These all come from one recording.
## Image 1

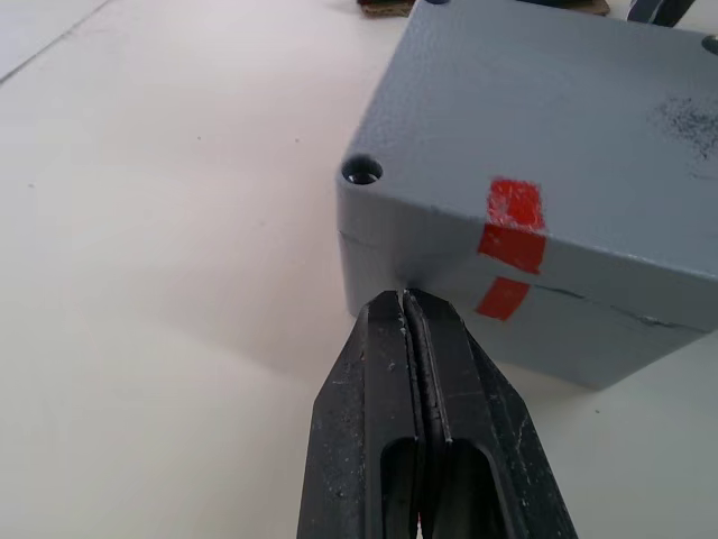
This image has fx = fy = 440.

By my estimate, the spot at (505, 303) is 9.0 cm from the camera.
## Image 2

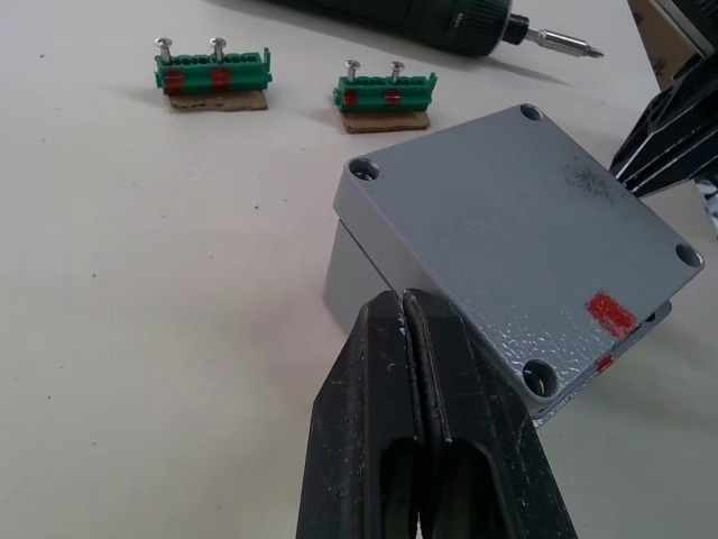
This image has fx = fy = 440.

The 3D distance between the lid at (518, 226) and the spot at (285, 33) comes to 18.8 cm.
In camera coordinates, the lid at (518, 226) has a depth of 11.1 cm.
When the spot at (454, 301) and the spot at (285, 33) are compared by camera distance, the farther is the spot at (285, 33).
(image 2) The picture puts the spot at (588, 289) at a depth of 10.5 cm.
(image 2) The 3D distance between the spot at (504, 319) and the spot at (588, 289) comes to 2.7 cm.
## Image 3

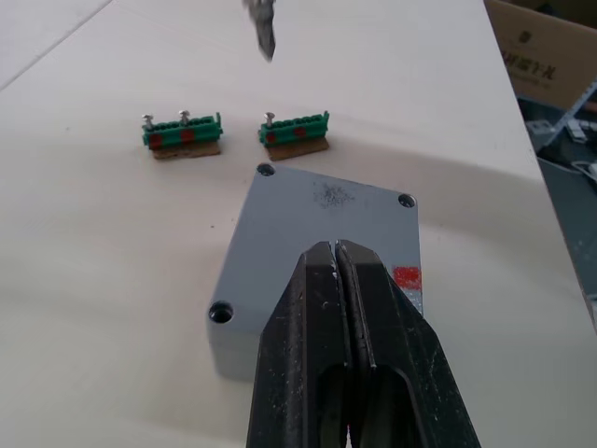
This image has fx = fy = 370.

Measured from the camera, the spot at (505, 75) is 36.9 cm away.
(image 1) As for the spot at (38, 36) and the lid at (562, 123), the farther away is the spot at (38, 36).
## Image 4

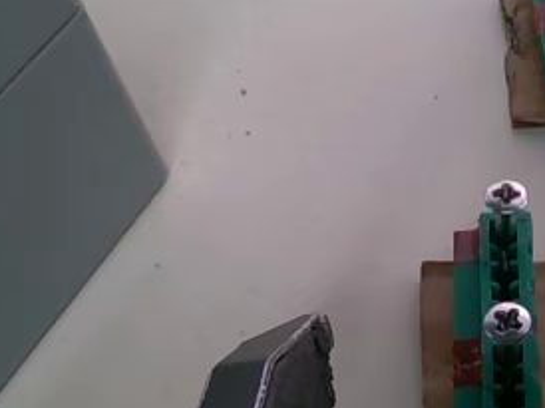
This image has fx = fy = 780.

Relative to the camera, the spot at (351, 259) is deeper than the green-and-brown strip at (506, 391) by 3.6 cm.
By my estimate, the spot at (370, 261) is 13.1 cm from the camera.
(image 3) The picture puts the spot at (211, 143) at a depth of 23.9 cm.
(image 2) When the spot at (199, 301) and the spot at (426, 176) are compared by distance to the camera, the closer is the spot at (426, 176).
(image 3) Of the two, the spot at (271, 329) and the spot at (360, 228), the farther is the spot at (360, 228).
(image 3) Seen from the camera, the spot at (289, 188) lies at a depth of 15.3 cm.
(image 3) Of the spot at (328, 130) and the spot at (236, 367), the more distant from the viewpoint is the spot at (328, 130).
